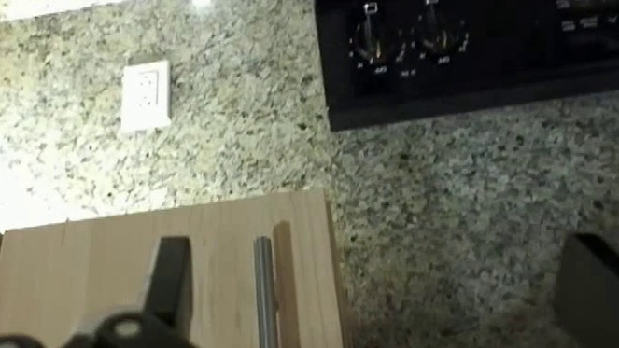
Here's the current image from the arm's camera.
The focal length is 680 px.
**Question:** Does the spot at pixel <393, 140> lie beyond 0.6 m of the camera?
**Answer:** Yes

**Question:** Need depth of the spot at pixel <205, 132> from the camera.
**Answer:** About 0.923 m

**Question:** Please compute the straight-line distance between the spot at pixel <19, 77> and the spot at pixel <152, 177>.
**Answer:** About 0.301 m

